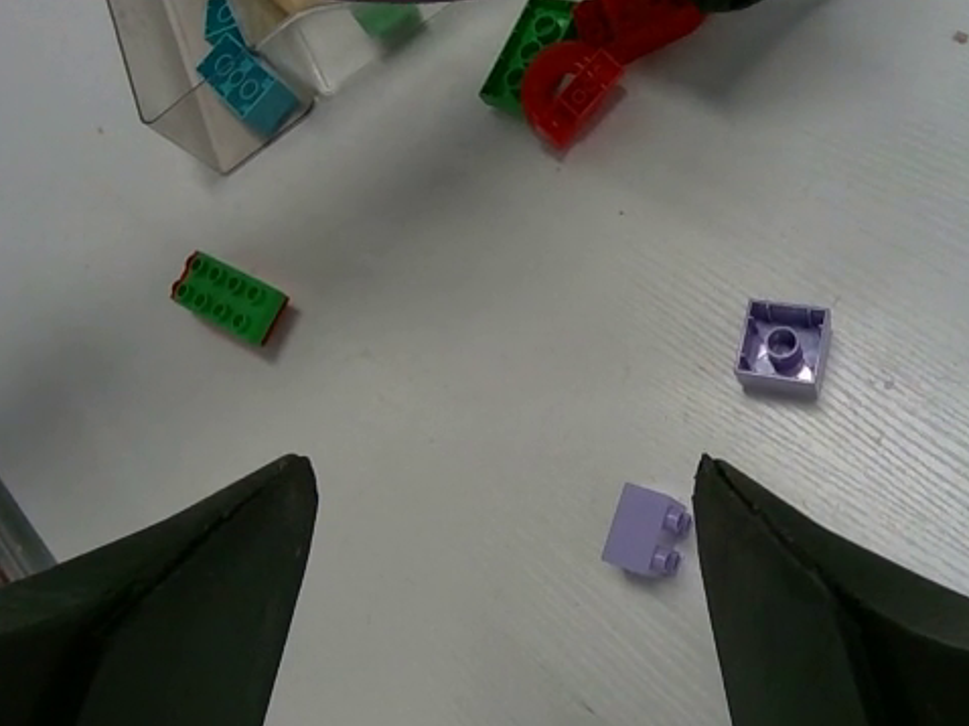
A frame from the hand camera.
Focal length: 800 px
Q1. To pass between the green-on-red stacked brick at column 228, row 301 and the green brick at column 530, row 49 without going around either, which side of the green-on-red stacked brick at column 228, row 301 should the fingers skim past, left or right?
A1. right

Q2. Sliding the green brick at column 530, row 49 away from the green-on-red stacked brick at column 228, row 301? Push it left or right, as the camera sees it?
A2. right

